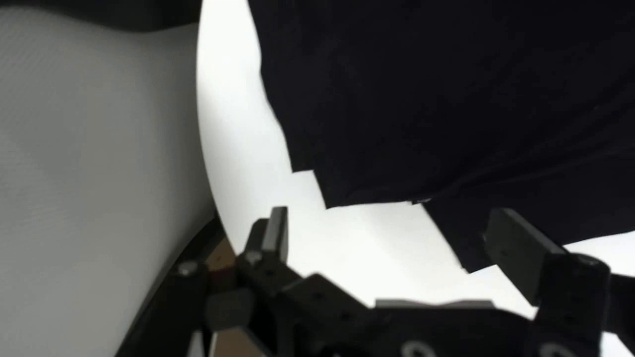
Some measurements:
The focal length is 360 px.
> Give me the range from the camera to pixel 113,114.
It's about 341 millimeters away.
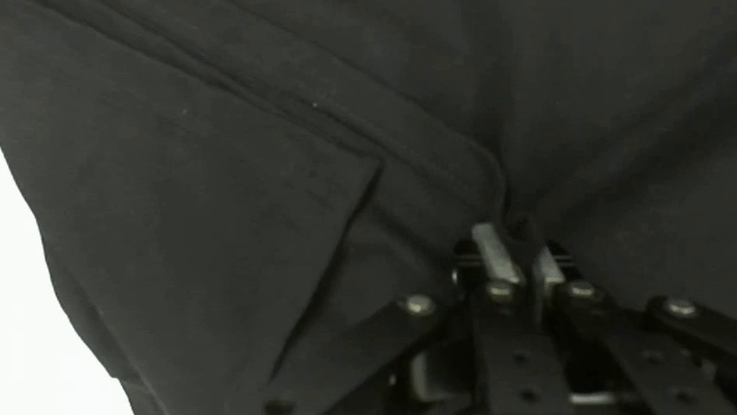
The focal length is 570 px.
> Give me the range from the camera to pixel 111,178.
It's about 229 millimeters away.
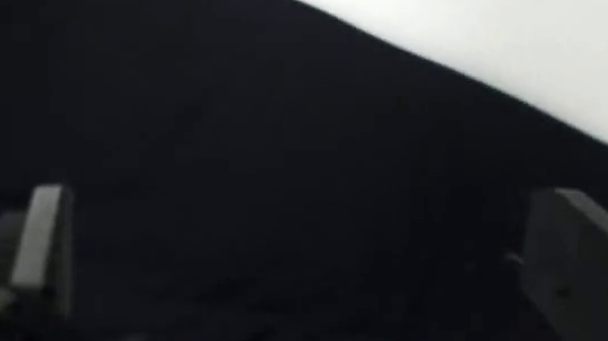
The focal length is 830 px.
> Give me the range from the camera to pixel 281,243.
It's about 468 millimeters away.
